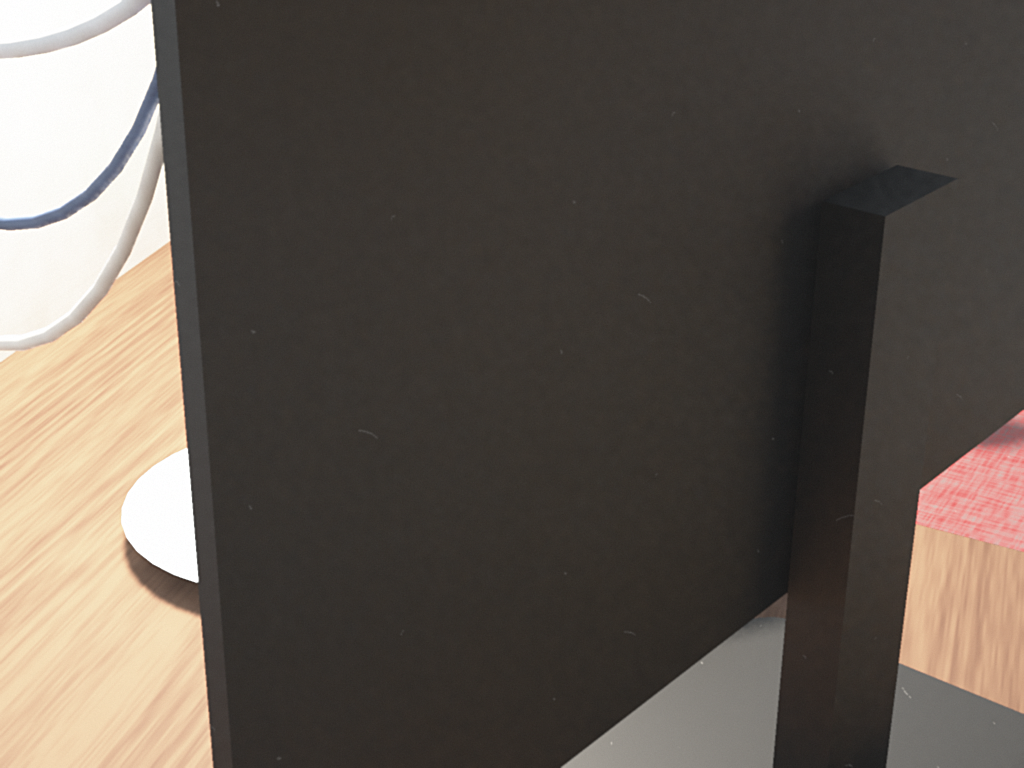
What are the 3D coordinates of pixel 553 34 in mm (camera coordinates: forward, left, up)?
(465, -11, 94)

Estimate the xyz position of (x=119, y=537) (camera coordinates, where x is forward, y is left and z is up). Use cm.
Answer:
(94.5, 21.5, -8.4)

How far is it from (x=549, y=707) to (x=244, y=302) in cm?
21.6

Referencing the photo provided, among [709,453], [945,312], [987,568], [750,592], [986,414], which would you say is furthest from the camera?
[987,568]

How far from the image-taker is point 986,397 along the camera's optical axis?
78.9cm

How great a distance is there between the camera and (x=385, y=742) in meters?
0.495

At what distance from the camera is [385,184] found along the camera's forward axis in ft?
1.407

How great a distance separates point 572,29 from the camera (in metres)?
0.471

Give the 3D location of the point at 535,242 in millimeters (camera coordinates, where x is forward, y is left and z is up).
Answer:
(485, -7, 40)

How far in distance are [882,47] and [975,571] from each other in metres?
0.393

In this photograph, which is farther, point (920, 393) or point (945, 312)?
point (945, 312)

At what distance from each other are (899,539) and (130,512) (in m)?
0.441

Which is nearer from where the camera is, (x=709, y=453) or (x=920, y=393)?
(x=709, y=453)

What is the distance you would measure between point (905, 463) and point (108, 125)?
30.22 inches

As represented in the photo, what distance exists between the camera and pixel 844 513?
64.6 centimetres

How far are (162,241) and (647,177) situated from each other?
897mm

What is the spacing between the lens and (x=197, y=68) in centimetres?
37.2

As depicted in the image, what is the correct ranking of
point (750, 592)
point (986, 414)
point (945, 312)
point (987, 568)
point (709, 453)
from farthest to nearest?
point (987, 568)
point (986, 414)
point (945, 312)
point (750, 592)
point (709, 453)

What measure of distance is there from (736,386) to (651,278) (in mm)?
79

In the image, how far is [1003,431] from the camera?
1071mm

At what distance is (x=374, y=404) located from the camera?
449mm

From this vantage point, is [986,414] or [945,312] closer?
[945,312]

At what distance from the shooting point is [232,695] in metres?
0.438
